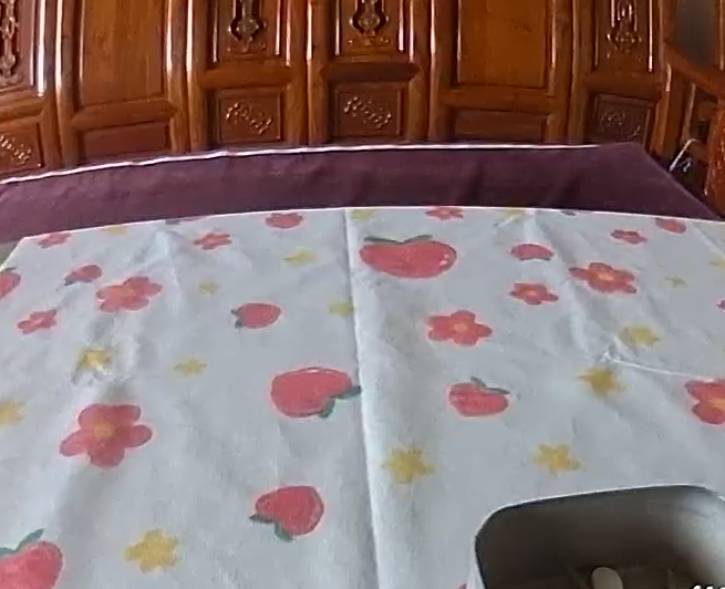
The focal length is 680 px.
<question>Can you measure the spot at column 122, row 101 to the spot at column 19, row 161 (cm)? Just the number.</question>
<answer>24.4</answer>
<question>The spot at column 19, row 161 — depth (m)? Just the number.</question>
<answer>1.237</answer>
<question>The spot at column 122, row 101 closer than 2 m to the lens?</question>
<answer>Yes</answer>
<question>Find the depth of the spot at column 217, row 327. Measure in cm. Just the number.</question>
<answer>47.1</answer>
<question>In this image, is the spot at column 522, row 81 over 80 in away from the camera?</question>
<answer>No</answer>
